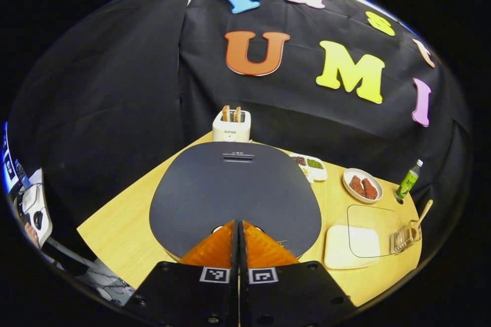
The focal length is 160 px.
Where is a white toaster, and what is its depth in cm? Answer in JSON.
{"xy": [231, 126], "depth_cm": 44.6}
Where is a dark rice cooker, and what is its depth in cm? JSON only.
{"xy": [235, 187], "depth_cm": 18.2}
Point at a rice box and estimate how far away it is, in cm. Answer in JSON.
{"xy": [352, 241], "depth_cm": 26.6}
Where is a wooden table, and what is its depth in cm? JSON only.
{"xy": [126, 237], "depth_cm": 23.2}
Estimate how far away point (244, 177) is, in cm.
20.0
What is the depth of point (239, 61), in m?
0.582
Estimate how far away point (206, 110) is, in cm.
75.3
